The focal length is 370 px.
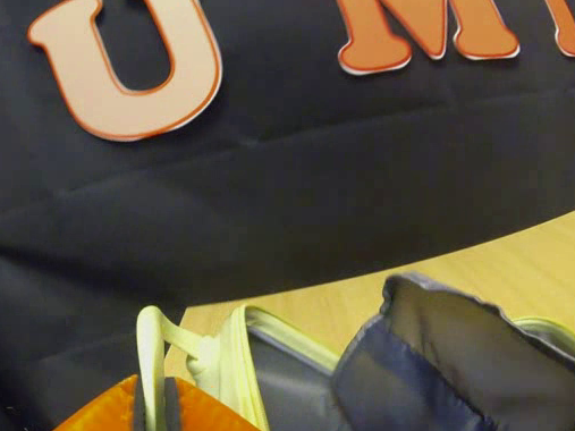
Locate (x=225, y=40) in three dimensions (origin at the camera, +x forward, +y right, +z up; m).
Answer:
(0.224, -0.033, 0.138)

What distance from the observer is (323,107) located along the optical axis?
0.820 feet

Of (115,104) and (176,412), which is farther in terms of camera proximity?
(115,104)

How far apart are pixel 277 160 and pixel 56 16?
216 millimetres

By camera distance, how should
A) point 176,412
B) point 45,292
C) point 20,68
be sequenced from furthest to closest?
point 45,292 → point 20,68 → point 176,412

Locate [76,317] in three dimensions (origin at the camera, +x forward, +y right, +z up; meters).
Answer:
(0.298, -0.200, -0.117)

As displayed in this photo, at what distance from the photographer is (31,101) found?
225mm

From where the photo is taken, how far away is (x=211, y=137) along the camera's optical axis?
0.824ft

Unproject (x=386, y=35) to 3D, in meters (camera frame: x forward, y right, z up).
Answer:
(0.231, 0.084, 0.143)

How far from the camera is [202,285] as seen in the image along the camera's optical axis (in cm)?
30.2

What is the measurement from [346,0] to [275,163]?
0.151 metres

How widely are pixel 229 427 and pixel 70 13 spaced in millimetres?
308

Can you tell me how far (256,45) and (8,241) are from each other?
29.3 cm

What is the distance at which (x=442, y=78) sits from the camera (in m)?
0.249

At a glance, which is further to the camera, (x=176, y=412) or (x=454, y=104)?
(x=454, y=104)

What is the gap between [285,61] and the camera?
0.235 meters

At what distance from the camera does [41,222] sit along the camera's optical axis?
0.861ft

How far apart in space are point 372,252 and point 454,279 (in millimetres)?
84

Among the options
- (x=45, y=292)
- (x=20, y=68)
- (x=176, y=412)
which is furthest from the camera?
(x=45, y=292)

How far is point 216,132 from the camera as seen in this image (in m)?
0.250

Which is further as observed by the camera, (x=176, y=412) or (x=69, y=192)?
(x=69, y=192)

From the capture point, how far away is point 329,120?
254mm

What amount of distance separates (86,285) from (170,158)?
161 millimetres
